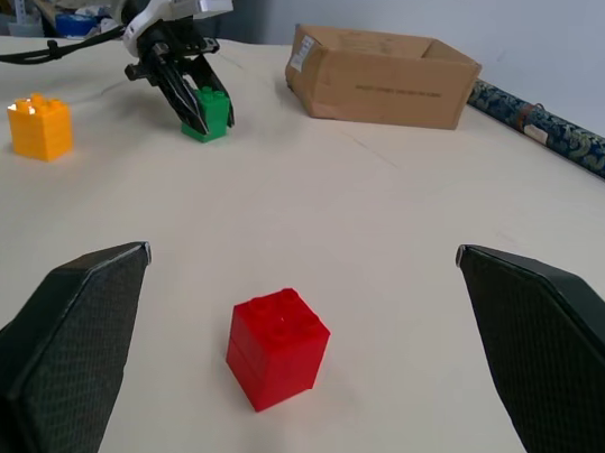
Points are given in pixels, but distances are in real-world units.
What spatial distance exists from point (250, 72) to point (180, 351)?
0.522 meters

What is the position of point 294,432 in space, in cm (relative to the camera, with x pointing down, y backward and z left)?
(8.5, -18.2, 0.3)

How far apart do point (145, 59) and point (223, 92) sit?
2.99 inches

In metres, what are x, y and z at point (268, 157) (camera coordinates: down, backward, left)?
(-0.063, -0.404, 0.031)

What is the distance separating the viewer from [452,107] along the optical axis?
0.568 m

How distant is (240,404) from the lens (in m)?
0.187

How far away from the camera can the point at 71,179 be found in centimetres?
31.2

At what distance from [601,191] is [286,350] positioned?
0.463m

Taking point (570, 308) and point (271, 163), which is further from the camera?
point (271, 163)

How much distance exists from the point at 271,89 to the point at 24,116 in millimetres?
344

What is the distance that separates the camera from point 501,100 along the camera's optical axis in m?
0.662

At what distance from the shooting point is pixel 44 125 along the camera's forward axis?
0.310m

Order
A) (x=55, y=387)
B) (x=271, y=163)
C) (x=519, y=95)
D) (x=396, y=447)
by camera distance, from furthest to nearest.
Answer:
(x=519, y=95), (x=271, y=163), (x=396, y=447), (x=55, y=387)

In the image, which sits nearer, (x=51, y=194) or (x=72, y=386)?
(x=72, y=386)

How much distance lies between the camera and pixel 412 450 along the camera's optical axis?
0.184 meters

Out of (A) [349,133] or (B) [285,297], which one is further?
(A) [349,133]

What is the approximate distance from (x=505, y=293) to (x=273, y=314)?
11.4 centimetres

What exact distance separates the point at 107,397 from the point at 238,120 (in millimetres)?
421

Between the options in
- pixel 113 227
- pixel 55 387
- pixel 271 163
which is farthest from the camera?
pixel 271 163

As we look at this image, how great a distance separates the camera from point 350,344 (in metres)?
0.228

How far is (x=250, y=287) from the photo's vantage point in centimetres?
25.0

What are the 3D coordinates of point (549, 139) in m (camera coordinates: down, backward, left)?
(-0.113, -0.591, -0.320)

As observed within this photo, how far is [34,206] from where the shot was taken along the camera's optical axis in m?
0.277
